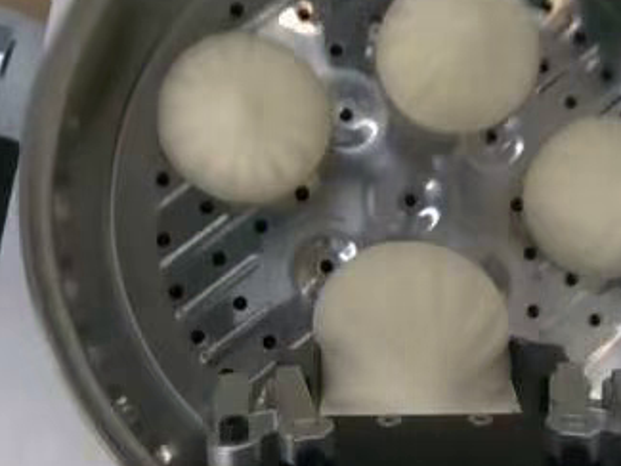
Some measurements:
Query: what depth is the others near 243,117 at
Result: Around 0.255 m.
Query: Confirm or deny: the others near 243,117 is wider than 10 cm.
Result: No.
